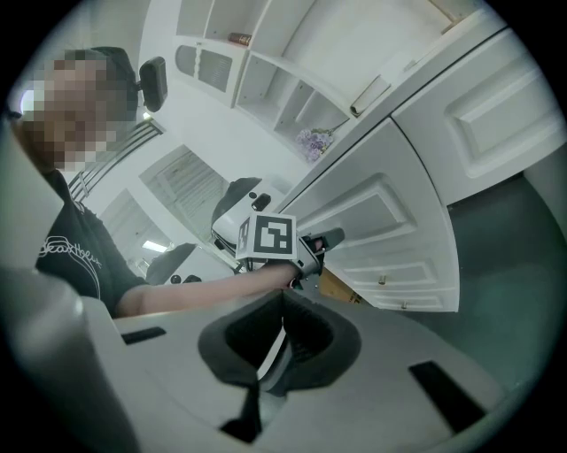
### If I'm looking through this camera, how far away is pixel (196, 138)? Give it in m. Return JSON.
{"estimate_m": 1.246}

### Camera-to-pixel (181, 118) range? Give it in m. Return JSON.
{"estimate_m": 1.088}

### From where this photo was taken, how far away is pixel (365, 128)? Give it in m. Return JSON.
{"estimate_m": 0.124}

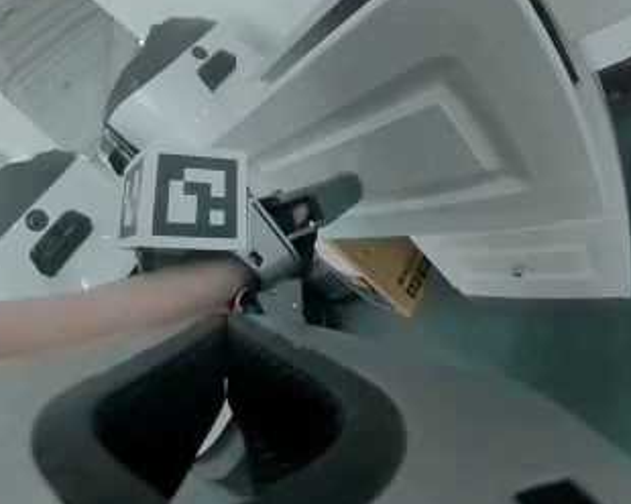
### If I'm looking through this camera, how far away is pixel (369, 61)? Give it in m. Return JSON.
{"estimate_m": 0.173}

### Camera-to-pixel (404, 80) range? Give it in m. Return JSON.
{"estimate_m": 0.179}

### From where this photo was taken, how far away is pixel (259, 309)? Give it in m. Return JSON.
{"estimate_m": 0.223}

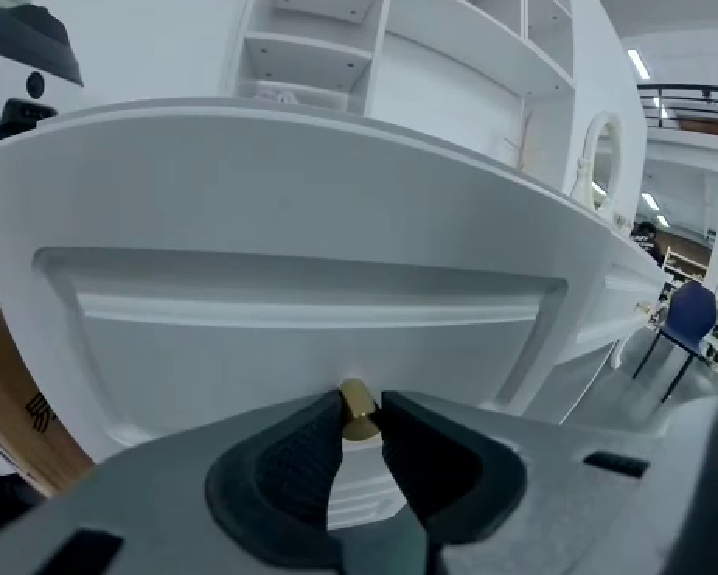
### If I'm looking through this camera, how far away is pixel (423, 292)? Give it in m. Return JSON.
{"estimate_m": 0.110}

### Camera-to-pixel (406, 271) range? Give it in m. Return JSON.
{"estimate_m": 0.104}

### From where this photo was taken, how far away is pixel (409, 75)? Give it in m. Return JSON.
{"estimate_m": 0.570}

